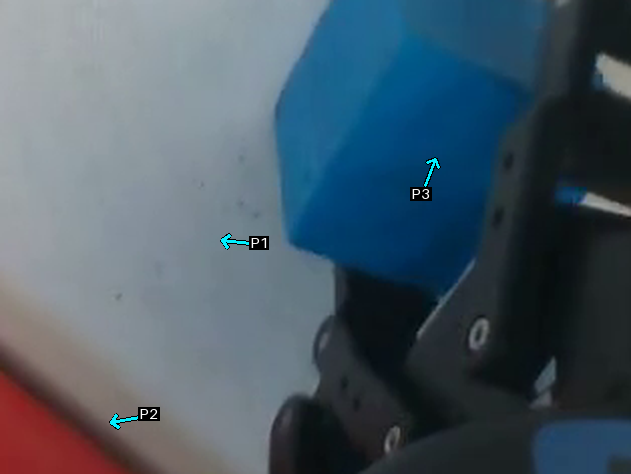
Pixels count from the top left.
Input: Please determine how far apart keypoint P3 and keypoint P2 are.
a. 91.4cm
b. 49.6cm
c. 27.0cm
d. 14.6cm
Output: d
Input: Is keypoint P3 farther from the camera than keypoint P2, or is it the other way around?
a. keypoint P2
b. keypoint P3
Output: a
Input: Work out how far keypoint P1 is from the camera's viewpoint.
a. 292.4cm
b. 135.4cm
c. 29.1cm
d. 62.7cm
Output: c
